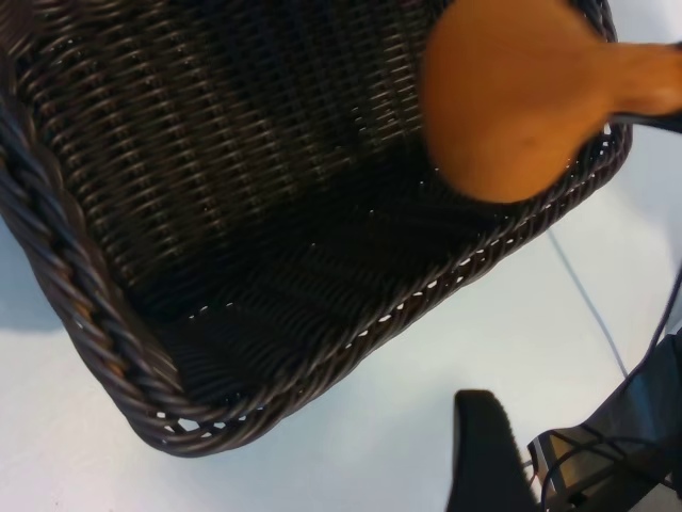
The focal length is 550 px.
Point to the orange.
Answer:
(510, 96)

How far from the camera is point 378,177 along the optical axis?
0.299m

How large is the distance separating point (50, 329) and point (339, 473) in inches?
6.95

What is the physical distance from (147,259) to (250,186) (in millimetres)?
58

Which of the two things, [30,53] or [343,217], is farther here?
[343,217]

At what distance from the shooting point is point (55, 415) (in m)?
0.226

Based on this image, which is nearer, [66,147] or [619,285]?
[66,147]

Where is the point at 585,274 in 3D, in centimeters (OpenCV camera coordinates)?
(19.3, 2.6, 45.1)

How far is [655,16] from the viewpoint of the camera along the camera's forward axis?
0.478 meters

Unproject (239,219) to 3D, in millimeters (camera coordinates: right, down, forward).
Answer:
(-51, -11, 258)

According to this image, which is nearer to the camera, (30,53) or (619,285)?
(30,53)

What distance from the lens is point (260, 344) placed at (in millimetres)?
210

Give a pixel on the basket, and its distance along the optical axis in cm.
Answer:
(65,268), 15.8 cm

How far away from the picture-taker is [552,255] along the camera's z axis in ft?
1.386

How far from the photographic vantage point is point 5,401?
8.46 inches

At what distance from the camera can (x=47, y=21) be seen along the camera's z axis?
20.9 centimetres

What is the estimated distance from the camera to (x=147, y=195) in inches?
9.21

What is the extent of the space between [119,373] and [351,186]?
158 millimetres
